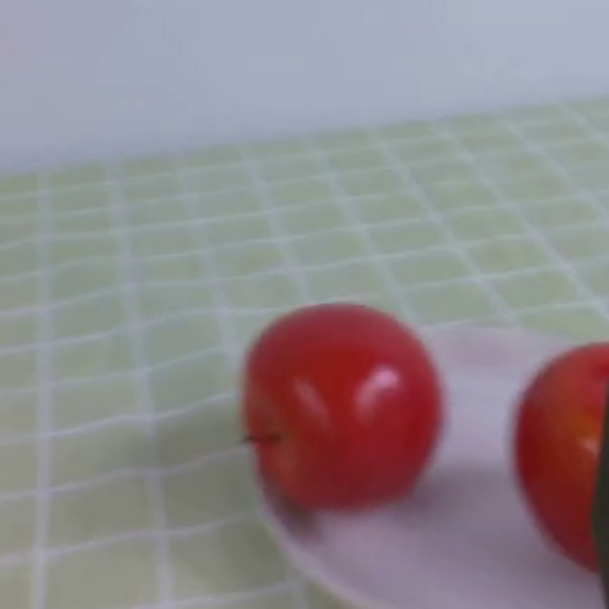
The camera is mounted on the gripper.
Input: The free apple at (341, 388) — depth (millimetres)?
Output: It's about 400 millimetres away.
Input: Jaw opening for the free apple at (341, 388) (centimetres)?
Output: Looks like 7.5 centimetres.
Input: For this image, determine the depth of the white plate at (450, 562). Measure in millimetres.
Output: Approximately 411 millimetres.
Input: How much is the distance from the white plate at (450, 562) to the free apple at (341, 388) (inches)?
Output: About 3.1 inches.
